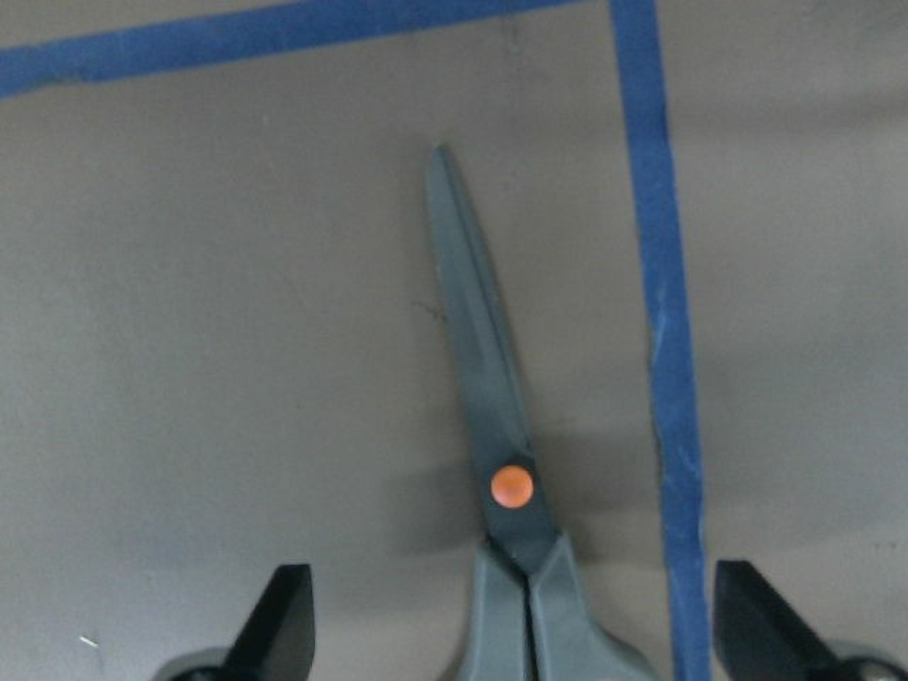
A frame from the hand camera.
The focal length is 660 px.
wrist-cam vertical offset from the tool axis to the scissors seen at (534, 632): Down: 0.7 inches
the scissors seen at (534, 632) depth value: 6.6 inches
